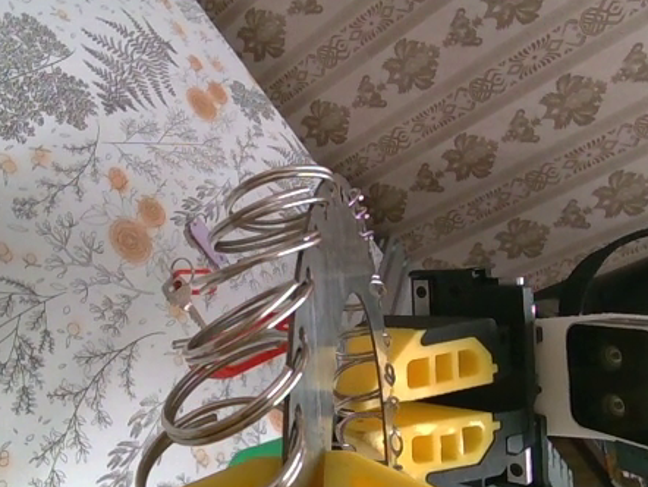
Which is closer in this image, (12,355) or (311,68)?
(12,355)

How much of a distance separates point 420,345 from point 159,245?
0.312 meters

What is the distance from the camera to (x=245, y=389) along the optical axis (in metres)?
0.479

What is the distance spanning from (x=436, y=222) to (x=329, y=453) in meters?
0.756

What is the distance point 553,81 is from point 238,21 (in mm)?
397

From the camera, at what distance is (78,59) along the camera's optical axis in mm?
489

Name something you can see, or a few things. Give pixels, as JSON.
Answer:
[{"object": "keyring", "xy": [332, 288]}]

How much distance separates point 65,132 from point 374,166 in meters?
0.453

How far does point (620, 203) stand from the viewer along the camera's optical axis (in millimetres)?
745

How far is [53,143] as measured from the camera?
42.9 centimetres

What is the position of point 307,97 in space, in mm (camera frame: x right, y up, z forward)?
(-24, 195, 777)

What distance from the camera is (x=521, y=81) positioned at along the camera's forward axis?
27.62 inches

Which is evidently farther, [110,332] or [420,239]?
[420,239]

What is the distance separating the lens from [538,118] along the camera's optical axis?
0.718 metres

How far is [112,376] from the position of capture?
38.4 cm

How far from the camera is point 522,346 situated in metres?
0.240

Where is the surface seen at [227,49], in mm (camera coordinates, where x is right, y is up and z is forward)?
(-118, 237, 702)

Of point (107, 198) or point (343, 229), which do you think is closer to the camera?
point (343, 229)
